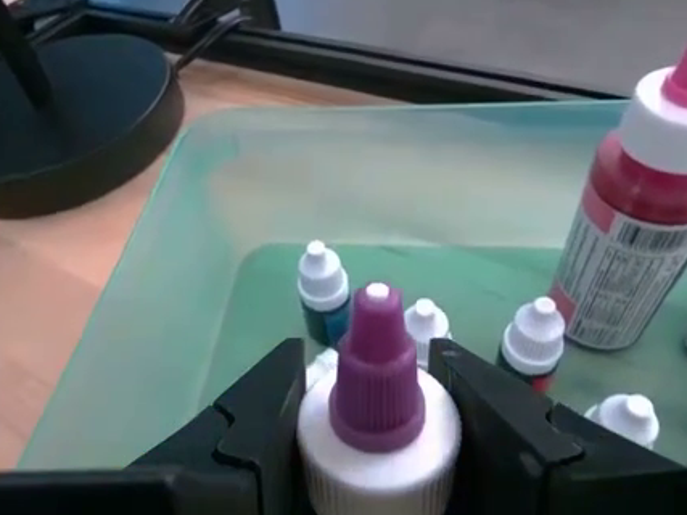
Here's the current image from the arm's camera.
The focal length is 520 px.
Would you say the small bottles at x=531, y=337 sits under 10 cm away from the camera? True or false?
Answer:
False
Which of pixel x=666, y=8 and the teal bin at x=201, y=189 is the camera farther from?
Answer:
My answer is pixel x=666, y=8.
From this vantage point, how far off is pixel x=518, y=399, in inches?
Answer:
It's 3.0 in away.
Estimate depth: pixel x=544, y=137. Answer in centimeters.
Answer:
21.9 cm, roughly.
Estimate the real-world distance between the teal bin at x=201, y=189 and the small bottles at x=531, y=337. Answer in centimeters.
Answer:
Around 13.8 cm, point to point.
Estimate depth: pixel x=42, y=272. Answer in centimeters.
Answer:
Looks like 24.9 cm.
